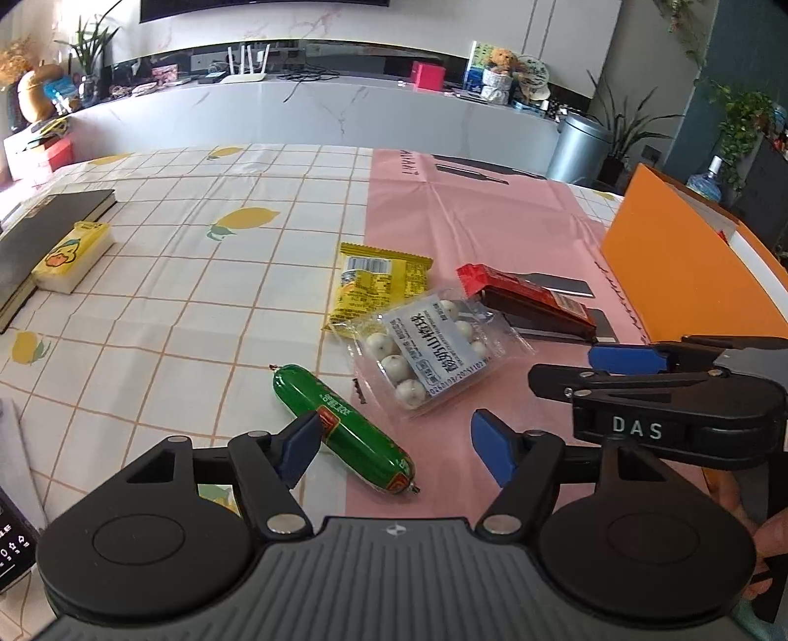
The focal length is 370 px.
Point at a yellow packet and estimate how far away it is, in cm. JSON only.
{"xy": [377, 286], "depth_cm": 24.0}
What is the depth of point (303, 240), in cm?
28.7
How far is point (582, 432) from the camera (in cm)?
12.2
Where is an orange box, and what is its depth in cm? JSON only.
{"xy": [690, 276], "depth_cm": 23.9}
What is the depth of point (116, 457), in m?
0.14
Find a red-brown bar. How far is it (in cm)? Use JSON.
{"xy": [535, 301], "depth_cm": 22.6}
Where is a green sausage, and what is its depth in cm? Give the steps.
Position in the image: (340, 427)
Edges: (328, 447), (358, 412)
Span in pixels = √((358 − 328)² + (447 − 412)²) = 46 px
Real span ≈ 2.2 cm
Distance = focal length × real span ÷ span in pixels = 370 × 2.2 ÷ 46 = 17.7 cm
